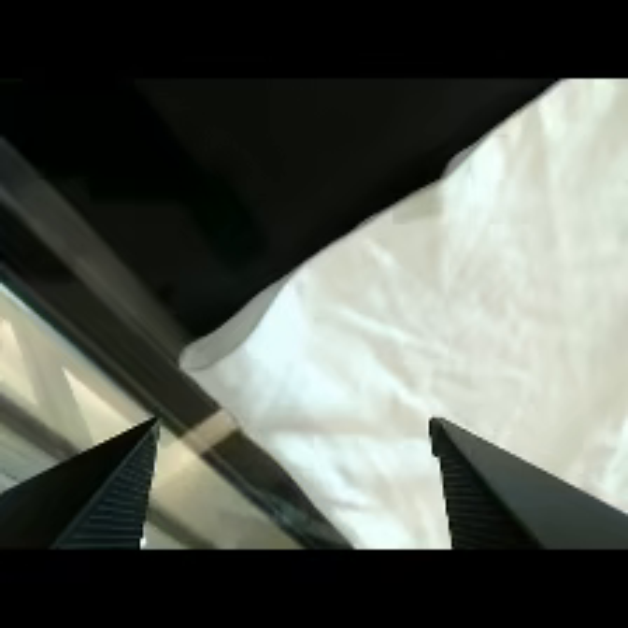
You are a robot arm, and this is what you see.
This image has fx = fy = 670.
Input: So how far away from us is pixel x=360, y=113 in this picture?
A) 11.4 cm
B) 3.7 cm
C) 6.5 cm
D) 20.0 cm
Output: D)
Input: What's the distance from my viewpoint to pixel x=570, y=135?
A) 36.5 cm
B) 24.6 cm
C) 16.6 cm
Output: B)
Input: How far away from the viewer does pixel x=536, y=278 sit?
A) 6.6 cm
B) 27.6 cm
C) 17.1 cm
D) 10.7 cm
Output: B)
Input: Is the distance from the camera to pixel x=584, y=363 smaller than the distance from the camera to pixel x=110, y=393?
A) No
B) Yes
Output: A)
